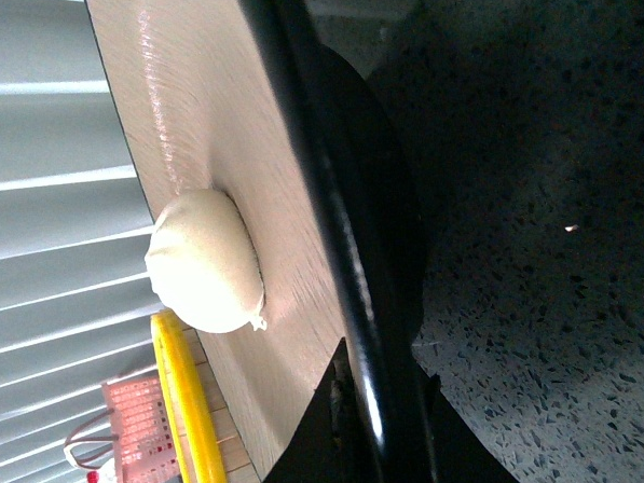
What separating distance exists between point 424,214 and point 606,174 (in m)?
0.05

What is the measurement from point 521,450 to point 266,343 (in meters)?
0.11

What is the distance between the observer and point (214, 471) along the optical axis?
0.24m

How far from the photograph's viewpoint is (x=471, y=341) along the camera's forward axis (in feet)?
0.39

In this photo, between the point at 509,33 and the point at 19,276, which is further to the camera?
the point at 19,276

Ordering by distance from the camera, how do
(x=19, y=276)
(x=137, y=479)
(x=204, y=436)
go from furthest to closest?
(x=137, y=479) → (x=19, y=276) → (x=204, y=436)

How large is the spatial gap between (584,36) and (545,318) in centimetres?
5.8

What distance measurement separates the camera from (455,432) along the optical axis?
6.9cm

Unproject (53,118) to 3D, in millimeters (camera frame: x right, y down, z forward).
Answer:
(-389, -179, 620)

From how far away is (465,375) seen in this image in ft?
0.40

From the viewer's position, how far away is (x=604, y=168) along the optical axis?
0.257 feet

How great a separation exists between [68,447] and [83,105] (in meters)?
0.78

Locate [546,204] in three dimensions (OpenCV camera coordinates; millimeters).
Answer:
(48, -8, 91)

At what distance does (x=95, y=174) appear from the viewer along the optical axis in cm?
66.0

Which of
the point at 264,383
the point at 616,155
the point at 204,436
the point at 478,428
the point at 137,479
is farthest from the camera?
the point at 137,479

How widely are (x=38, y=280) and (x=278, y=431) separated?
78.4 centimetres

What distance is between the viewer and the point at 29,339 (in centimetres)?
87.8

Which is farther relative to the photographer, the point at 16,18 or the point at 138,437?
the point at 138,437

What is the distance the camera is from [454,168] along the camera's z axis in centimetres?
11.3

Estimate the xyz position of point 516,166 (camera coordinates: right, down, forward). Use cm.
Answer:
(4.3, -1.7, 9.6)

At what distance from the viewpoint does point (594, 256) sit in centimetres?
8.3

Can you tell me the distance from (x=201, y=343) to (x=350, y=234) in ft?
0.85
